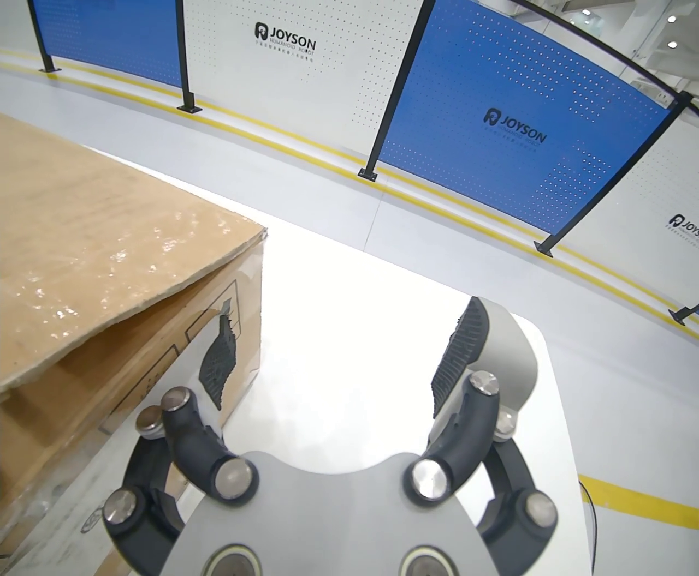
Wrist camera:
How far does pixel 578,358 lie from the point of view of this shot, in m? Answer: 1.32
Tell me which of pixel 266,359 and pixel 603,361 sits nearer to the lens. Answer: pixel 266,359
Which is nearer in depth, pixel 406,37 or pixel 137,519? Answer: pixel 137,519
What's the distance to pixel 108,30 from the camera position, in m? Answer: 1.64
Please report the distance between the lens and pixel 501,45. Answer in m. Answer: 1.33
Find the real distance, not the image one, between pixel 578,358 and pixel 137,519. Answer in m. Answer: 1.81
